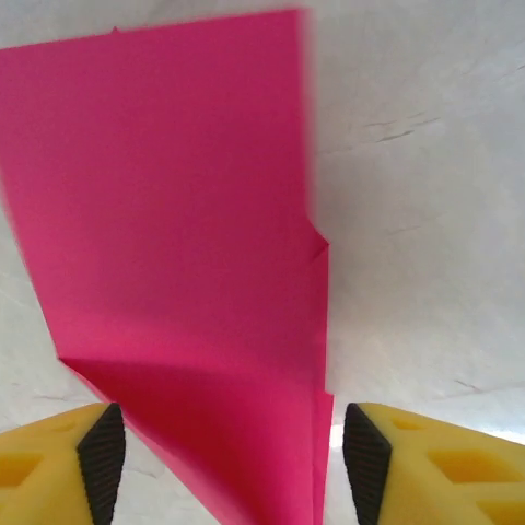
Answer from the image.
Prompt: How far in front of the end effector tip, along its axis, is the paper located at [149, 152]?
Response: 2.8 inches or so.

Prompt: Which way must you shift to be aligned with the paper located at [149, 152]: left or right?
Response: That's left.

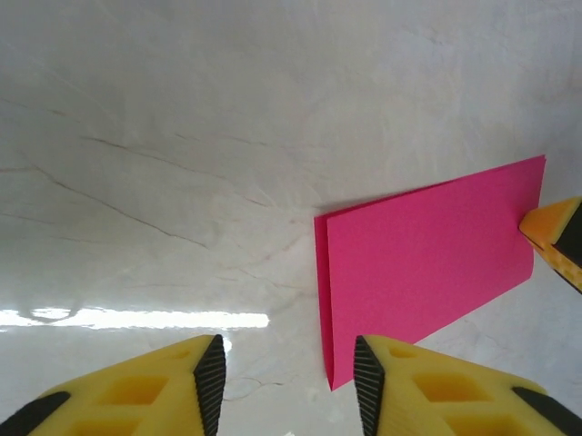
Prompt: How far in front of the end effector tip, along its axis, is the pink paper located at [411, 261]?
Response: 3.9 inches or so.

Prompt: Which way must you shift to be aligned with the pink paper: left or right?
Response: That's right.

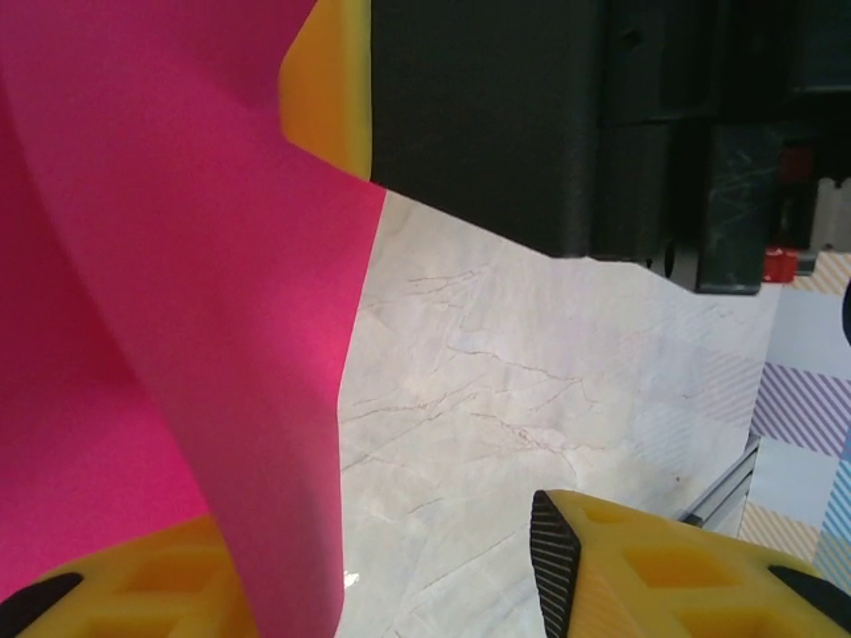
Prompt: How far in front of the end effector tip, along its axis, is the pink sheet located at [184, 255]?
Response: 1.5 inches or so.

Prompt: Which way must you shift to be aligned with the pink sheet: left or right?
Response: That's left.

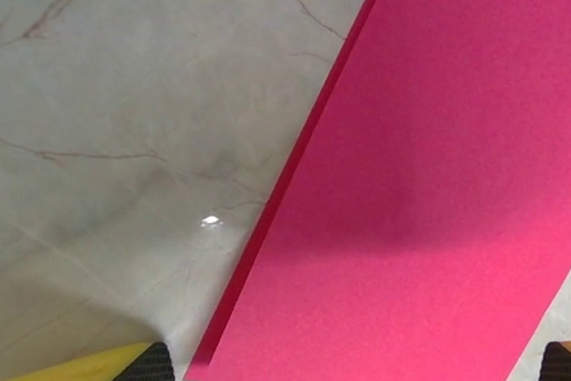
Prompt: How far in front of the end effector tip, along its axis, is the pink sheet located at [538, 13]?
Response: 1.5 inches or so.

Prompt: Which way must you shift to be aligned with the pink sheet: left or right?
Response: That's right.

